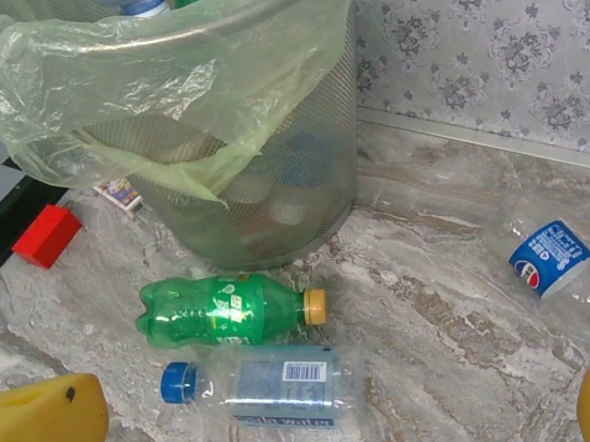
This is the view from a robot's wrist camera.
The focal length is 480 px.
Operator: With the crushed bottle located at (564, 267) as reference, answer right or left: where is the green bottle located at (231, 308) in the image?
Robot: Left.
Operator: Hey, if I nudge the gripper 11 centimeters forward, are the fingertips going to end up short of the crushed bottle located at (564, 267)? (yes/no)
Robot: Yes.
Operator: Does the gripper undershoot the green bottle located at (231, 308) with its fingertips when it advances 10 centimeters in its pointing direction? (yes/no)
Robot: Yes.
